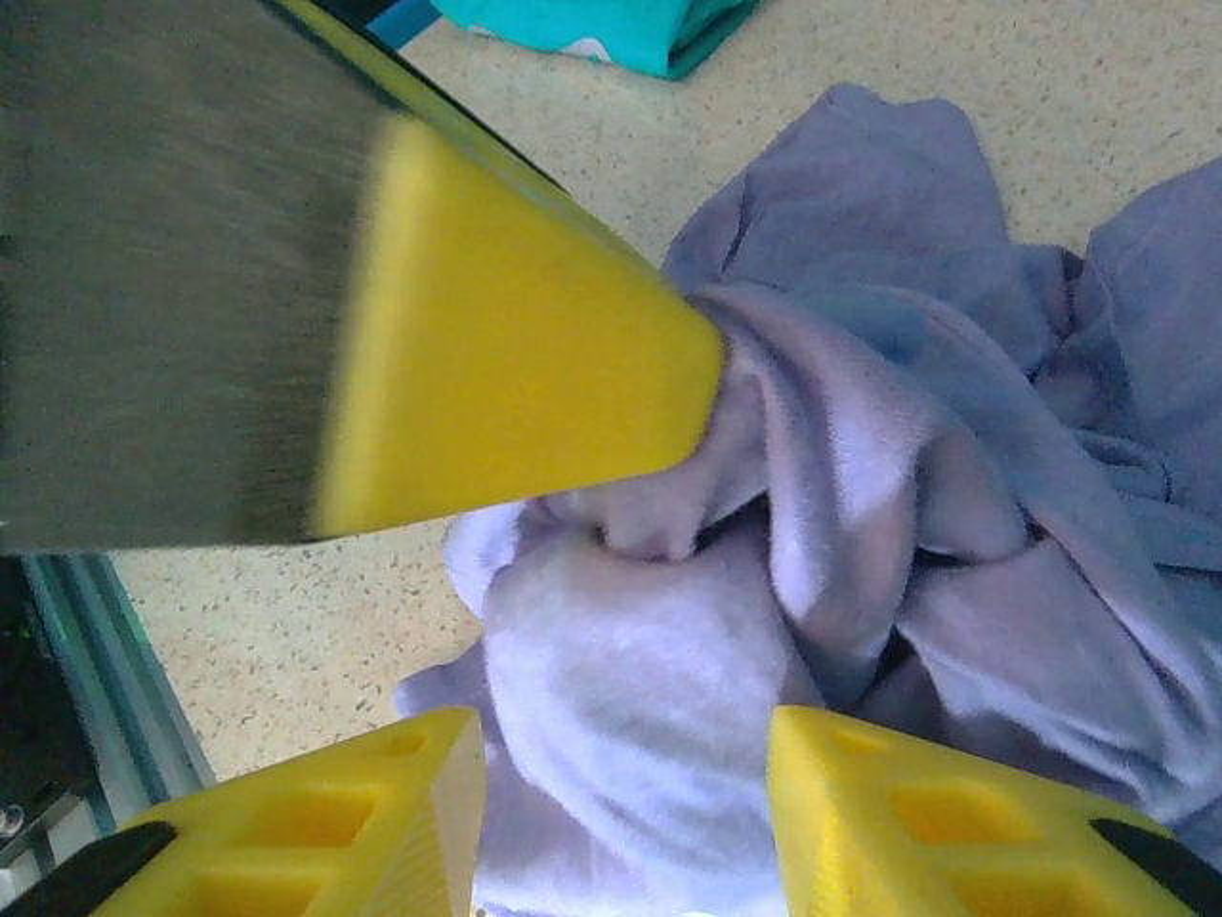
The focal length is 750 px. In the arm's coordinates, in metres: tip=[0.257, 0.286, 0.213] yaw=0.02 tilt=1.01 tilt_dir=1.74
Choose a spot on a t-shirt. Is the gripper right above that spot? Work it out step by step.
T-shirt: pixel (671, 669)
Where the gripper would land: (640, 755)
Offset right in the picture ≈ 0.005 m
Offset up in the picture ≈ 0.009 m
Picture right, in the arm's axes = (cos(yaw), sin(yaw)) = (cos(0.02), sin(0.02)) = (1.000, 0.020)
Picture up, in the arm's axes = (-sin(yaw), cos(yaw)) = (-0.020, 1.000)
Move = offset right * picture right + offset up * picture up = 0.005 * (1.000, 0.020) + 0.009 * (-0.020, 1.000) = (0.005, 0.009) m
New position = tip + move = (0.257, 0.286) + (0.005, 0.009) = (0.262, 0.295) m
Length of the move = sqrt(0.005^2 + 0.009^2) = 0.010 m
Lined up (within 0.02 m)? 0.010 < 0.02, so yes
